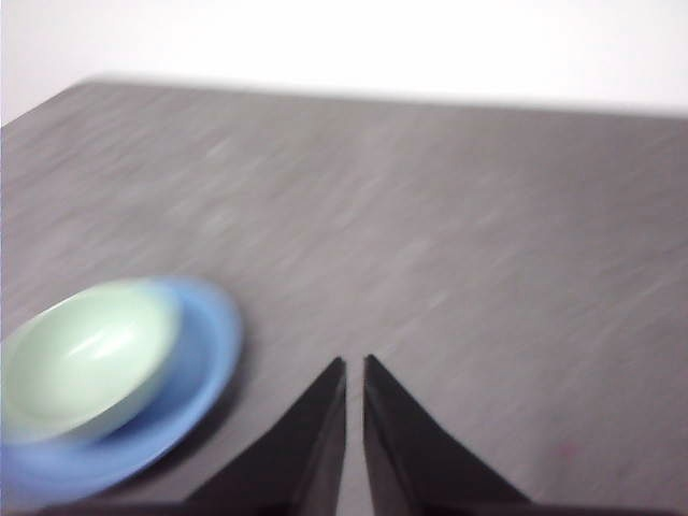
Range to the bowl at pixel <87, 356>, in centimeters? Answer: 43.1 centimeters
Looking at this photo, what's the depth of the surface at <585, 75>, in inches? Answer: 26.7 inches
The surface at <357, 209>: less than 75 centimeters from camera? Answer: yes
